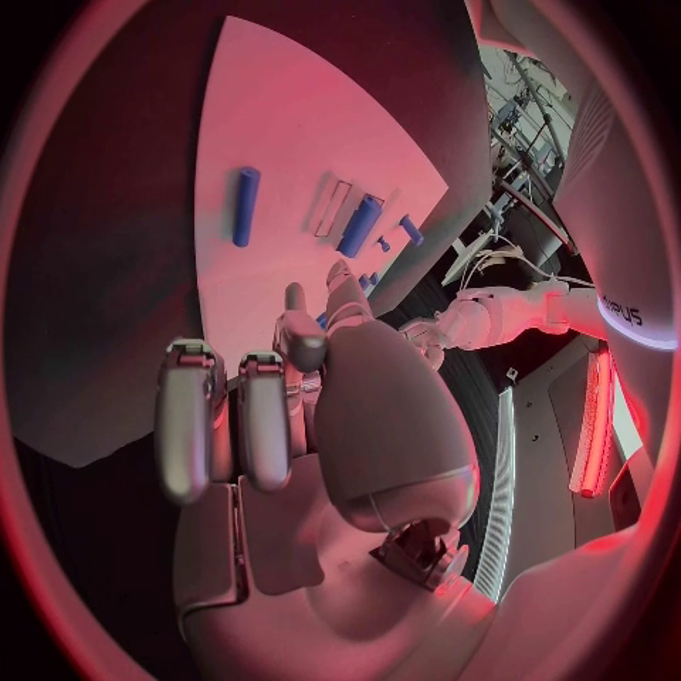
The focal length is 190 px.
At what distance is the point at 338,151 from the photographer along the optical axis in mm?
128

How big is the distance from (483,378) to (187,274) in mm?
2881

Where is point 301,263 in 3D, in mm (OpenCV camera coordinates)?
(-40, -73, 217)

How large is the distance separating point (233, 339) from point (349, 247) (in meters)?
0.179

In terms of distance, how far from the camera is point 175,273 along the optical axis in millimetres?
119

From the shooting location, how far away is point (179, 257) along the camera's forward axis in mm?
113

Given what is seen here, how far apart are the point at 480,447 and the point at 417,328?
6.456 ft

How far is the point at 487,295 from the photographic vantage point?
333 mm

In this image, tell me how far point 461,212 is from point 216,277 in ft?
1.953

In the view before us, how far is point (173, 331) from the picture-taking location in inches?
6.17

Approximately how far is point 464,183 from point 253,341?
0.489 metres

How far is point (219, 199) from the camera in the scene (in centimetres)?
10.3

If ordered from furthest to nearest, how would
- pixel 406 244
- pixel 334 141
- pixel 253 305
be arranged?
1. pixel 406 244
2. pixel 253 305
3. pixel 334 141

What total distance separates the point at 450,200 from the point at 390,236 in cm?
19.6

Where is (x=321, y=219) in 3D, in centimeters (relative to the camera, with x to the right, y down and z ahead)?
(-1.4, -9.7, 17.8)

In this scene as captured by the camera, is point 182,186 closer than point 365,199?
Yes

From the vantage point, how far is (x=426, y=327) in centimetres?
39.1

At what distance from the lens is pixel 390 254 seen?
0.350 metres

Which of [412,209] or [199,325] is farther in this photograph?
[412,209]

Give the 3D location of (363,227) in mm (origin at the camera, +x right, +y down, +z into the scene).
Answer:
(30, -94, 185)

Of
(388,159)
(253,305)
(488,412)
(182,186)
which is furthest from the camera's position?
(488,412)

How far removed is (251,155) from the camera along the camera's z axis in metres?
0.095

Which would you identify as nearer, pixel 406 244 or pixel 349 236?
pixel 349 236
